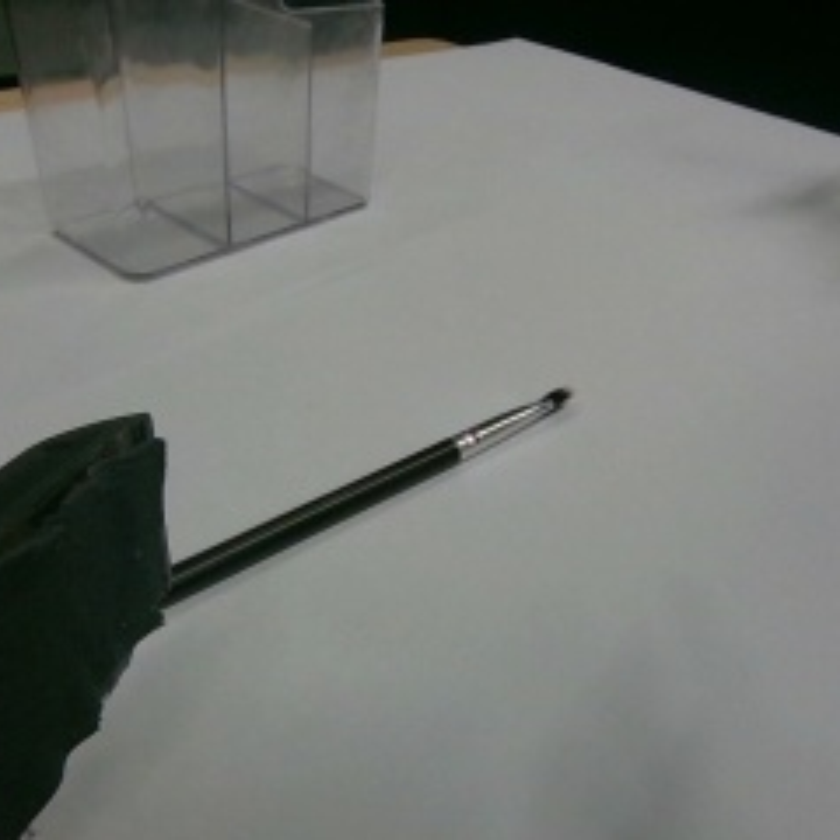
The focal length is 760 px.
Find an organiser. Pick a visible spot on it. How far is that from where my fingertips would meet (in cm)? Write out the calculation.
Where the fingertips would meet: pixel (530, 471), depth ≈ 11.4 cm
Organiser: pixel (201, 99), depth ≈ 26.0 cm
Forward = object depth - fingertip depth = 26.0 - 11.4 = 14.6 cm
Right of the fingertips ≈ -10.0 cm
Down from the fingertips ≈ -11.8 cm
Straight-line distance = sqrt(forward^2 + right^2 + down^2) = sqrt(14.6^2 + (-10.0)^2 + (-11.8)^2) = 21.3 cm
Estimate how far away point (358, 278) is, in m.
0.301
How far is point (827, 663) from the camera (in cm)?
18.3
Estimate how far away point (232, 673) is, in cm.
15.8
